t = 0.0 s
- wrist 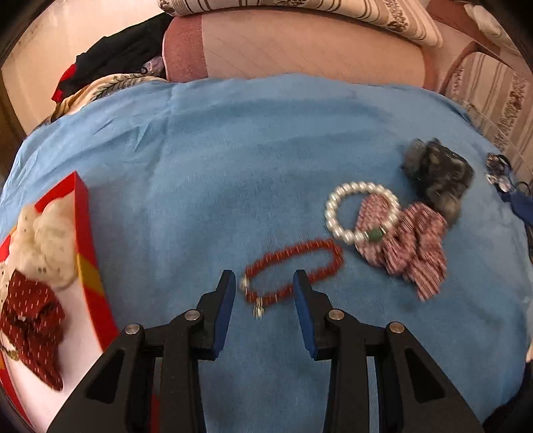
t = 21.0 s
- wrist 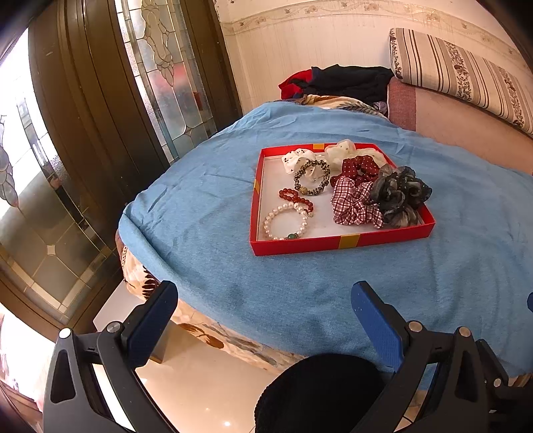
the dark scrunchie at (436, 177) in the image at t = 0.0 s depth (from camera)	130 millimeters
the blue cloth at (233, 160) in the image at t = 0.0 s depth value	184 millimeters
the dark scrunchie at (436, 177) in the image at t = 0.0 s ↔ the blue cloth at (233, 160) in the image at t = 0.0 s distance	189 millimeters
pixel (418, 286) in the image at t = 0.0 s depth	111 millimeters
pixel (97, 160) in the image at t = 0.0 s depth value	193 millimeters
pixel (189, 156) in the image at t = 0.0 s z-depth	191 millimeters
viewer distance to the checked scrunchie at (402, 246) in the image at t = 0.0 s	121 millimeters
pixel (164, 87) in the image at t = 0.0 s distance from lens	316 millimeters
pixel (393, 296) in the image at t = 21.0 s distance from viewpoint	193 millimeters
